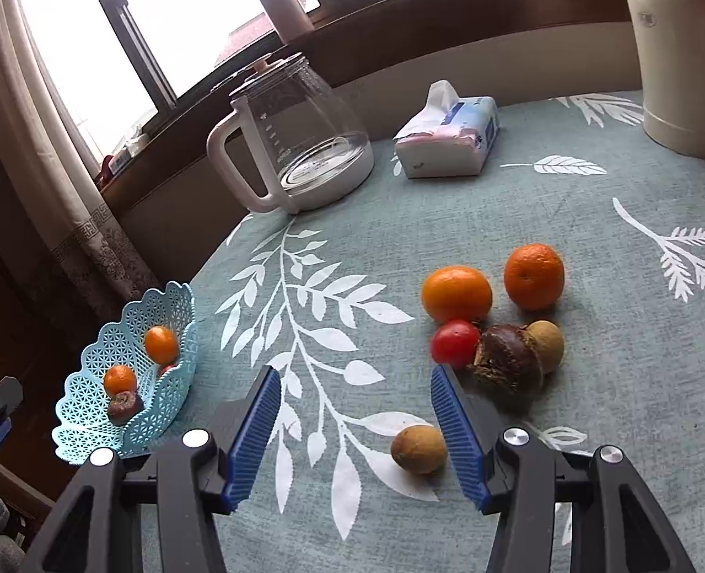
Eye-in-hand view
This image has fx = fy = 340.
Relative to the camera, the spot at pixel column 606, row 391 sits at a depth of 13.0 cm.
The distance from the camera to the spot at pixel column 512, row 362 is 13.6 cm.
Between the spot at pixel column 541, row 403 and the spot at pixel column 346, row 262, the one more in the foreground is the spot at pixel column 541, row 403.
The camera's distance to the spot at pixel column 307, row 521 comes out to 15.1 cm.
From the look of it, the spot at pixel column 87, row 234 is 73.1 cm from the camera.
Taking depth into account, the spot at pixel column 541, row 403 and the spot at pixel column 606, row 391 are 3.7 cm apart.
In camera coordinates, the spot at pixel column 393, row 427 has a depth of 17.7 cm.
